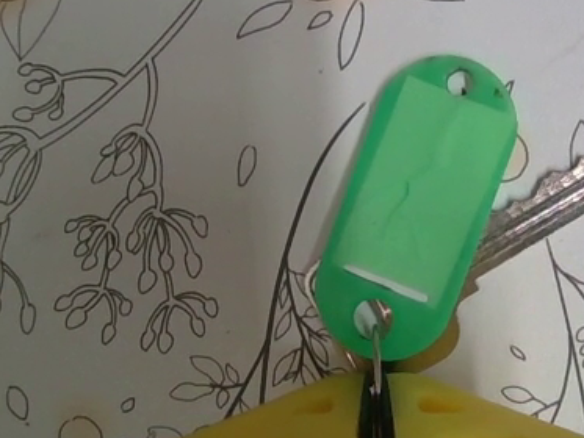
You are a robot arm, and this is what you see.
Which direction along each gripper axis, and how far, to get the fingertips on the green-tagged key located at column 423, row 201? 0.3 in to the right, 1.1 in up, 0.5 in forward.
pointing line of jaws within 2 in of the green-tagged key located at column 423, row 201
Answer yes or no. Yes.
